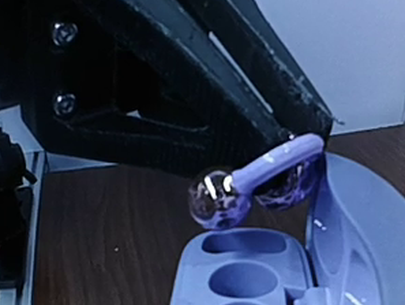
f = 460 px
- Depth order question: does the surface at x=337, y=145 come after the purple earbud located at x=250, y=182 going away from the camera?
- yes
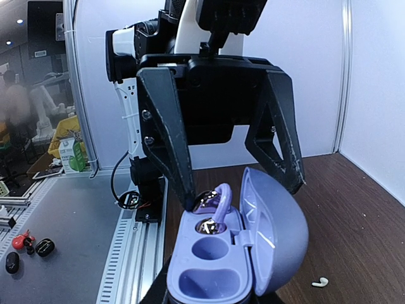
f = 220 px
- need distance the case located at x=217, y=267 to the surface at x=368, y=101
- Just about 841 mm.
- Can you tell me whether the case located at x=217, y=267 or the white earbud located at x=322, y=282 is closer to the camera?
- Pretty sure it's the case.
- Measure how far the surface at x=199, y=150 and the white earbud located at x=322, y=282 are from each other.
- My estimate is 563 mm.
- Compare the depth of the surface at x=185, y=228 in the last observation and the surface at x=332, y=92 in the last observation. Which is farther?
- My answer is the surface at x=332, y=92 in the last observation.
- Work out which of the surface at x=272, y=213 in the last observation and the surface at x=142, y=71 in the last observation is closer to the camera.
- The surface at x=272, y=213 in the last observation, by the look of it.
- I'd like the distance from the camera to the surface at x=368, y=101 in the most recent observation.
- 616 mm, roughly.
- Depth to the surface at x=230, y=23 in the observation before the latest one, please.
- Around 108 mm.
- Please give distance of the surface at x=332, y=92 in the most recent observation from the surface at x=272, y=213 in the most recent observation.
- Somewhere around 877 mm.
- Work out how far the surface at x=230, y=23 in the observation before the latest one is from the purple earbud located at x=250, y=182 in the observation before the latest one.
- About 42 mm apart.
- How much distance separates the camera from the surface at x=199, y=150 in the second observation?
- The depth is 753 mm.
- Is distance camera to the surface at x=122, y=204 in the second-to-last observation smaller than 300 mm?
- no
